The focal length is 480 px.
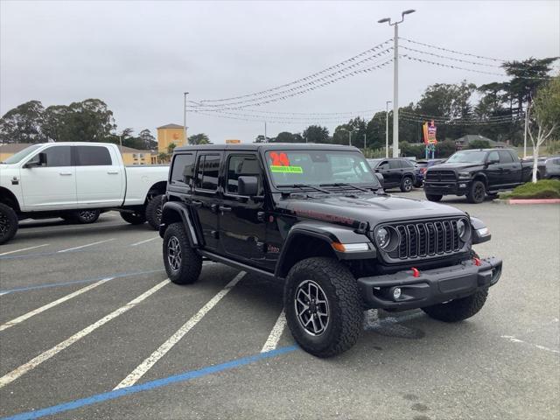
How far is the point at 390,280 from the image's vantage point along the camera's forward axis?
3.70 metres

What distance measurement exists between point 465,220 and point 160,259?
17.5 ft

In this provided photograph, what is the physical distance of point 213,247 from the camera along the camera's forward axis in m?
5.69

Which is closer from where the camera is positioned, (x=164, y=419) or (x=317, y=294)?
(x=164, y=419)

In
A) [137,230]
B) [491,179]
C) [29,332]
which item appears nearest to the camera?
[29,332]

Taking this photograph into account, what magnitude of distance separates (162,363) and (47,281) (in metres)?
3.62

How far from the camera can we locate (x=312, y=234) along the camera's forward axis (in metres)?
4.00

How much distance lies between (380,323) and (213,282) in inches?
100

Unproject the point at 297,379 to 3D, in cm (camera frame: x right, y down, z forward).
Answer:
(14, 130, 365)

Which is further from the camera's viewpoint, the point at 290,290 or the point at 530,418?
the point at 290,290

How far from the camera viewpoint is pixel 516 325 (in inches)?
189

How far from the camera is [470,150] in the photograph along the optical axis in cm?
1758

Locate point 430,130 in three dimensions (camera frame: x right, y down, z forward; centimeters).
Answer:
(1235, -648, 3891)

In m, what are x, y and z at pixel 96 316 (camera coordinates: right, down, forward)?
(-1.98, 1.15, 5.14)

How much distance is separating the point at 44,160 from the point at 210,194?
6103mm

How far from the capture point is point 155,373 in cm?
376

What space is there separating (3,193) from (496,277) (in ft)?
31.2

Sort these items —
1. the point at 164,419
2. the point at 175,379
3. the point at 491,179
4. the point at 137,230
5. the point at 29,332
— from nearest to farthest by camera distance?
the point at 164,419 → the point at 175,379 → the point at 29,332 → the point at 137,230 → the point at 491,179

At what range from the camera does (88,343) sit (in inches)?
172

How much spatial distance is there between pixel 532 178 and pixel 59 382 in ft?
68.2

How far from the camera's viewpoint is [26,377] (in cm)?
371

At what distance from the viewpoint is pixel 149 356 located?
4.07 meters

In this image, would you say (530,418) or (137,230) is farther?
(137,230)
